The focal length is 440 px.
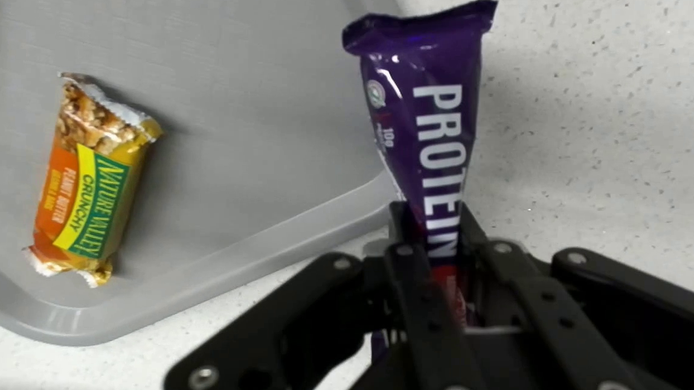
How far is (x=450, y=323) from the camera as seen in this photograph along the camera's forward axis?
0.09m

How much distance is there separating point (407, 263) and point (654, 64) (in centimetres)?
18.3

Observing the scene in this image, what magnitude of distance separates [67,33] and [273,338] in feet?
0.62

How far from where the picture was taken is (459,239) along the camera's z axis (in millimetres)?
144

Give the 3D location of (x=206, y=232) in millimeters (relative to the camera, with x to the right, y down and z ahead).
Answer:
(-84, 22, 263)

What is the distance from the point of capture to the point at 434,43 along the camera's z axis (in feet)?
0.36

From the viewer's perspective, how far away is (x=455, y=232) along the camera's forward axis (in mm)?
142

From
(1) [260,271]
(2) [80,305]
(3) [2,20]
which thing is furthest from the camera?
(2) [80,305]

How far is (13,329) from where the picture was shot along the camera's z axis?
0.939 ft

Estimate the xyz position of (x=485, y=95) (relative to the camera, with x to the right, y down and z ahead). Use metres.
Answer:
(0.070, -0.050, 0.220)

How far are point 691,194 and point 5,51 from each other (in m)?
0.36

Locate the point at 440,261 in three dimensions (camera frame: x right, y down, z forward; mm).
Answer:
(31, 22, 147)

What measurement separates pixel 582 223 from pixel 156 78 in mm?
248

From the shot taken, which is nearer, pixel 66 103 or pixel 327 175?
pixel 66 103

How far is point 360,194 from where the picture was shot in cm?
24.5

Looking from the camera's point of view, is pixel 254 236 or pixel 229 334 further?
pixel 254 236

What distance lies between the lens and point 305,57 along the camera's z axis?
0.21 metres

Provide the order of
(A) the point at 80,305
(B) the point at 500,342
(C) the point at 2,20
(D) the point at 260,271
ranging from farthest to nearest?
(A) the point at 80,305 > (D) the point at 260,271 > (C) the point at 2,20 > (B) the point at 500,342

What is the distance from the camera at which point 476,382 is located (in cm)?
7.3

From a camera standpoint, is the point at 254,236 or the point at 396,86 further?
the point at 254,236

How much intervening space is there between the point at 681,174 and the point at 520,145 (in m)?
0.09

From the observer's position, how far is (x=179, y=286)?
27.5 centimetres

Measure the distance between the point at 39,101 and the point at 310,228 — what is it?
5.97 inches
